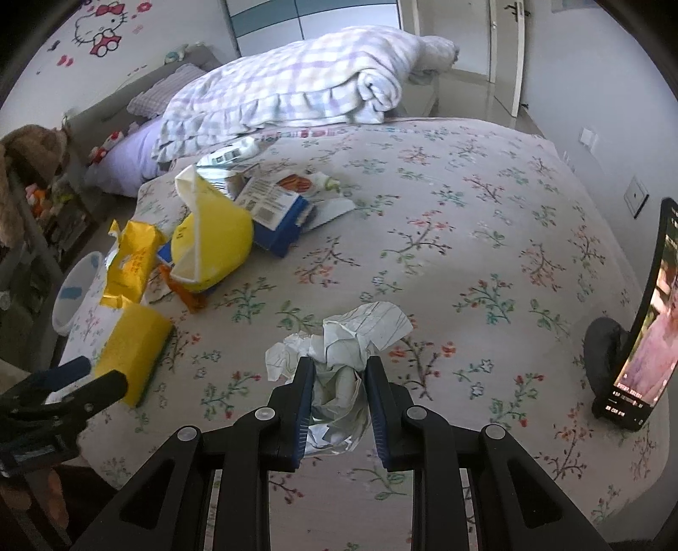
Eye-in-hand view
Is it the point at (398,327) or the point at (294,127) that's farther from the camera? point at (294,127)
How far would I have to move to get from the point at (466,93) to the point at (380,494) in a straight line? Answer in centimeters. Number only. 255.8
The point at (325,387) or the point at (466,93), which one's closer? point at (325,387)
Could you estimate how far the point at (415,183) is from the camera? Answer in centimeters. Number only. 26.8
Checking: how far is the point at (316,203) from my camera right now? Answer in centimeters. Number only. 23.9
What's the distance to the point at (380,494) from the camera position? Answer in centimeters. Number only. 12.0
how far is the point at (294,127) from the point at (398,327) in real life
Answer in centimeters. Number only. 42.4
